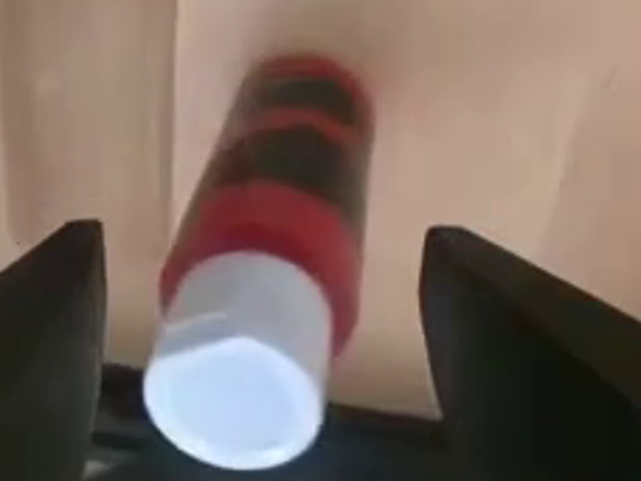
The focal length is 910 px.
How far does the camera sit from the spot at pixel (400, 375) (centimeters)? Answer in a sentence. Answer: The spot at pixel (400, 375) lies at roughly 25.0 centimeters from the camera.
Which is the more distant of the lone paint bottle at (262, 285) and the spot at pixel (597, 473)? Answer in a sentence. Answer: Of the lone paint bottle at (262, 285) and the spot at pixel (597, 473), the one sitting further away is the lone paint bottle at (262, 285).
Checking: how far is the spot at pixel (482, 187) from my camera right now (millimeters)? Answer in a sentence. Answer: The camera is separated from the spot at pixel (482, 187) by 219 millimeters.
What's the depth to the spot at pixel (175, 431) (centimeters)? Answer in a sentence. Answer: The range from the camera to the spot at pixel (175, 431) is 13.4 centimeters.
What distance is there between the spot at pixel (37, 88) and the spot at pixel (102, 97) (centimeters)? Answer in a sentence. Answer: A string stretched from the spot at pixel (37, 88) to the spot at pixel (102, 97) would measure 1.7 centimeters.
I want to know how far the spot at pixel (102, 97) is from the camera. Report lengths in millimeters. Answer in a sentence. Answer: In this image, the depth of the spot at pixel (102, 97) is roughly 215 millimeters.
